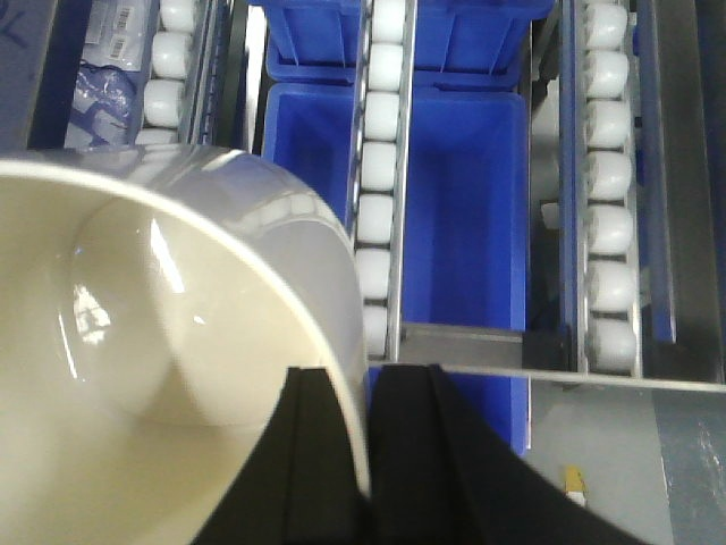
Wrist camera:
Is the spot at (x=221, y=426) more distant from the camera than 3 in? Yep.
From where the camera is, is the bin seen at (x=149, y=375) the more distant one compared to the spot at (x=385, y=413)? Yep.
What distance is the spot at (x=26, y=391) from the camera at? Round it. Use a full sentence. The spot at (x=26, y=391) sits 6 in from the camera.
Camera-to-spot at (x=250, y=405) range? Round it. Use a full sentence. From the lens, the spot at (x=250, y=405) is about 7 in away.
